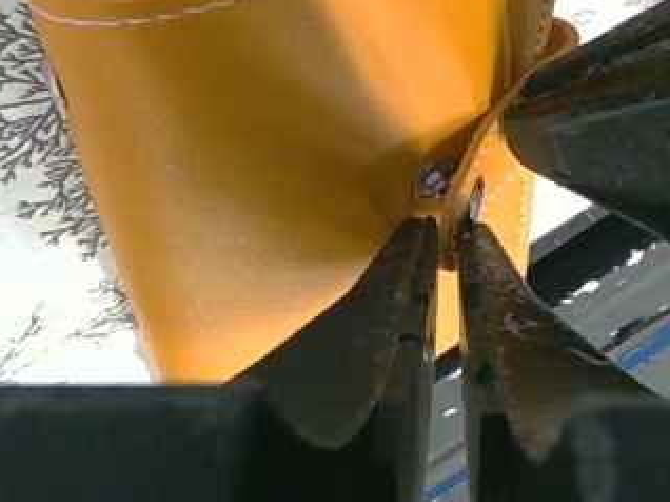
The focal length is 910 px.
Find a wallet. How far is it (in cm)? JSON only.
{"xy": [300, 28], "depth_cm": 11.1}
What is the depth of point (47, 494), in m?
0.032
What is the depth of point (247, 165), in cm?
12.0
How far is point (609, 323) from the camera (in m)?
0.265
